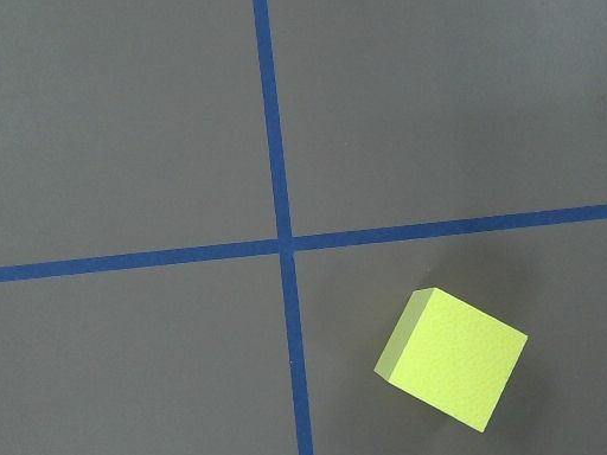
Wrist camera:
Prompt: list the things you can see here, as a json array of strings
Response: ["yellow-green block", "blue crossing lines", "grey surface"]

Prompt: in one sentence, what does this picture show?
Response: a bright yellow-green block sits on a grey surface marked with two crossing blue lines.

Prompt: What is the range offset of the spot at x=200, y=216 behind the yellow block at x=452, y=358? Use a full sentence.
Response: In this image, the spot at x=200, y=216 is behind the yellow block at x=452, y=358 by roughly 7.0 cm.

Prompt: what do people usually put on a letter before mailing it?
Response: a postage stamp

Prompt: Distance of the spot at x=468, y=171 from the lens? Use a full sentence.
Response: The spot at x=468, y=171 appears at a camera distance of 38.3 cm.

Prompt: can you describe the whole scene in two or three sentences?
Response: the view looks down on a plain grey surface split into four parts by two blue lines that cross. a bright yellow-green block sits at an angle in the lower right part, with soft shadows around it. the other parts look empty.

Prompt: Distance of the spot at x=192, y=257 from camera < 30 cm?
Response: no

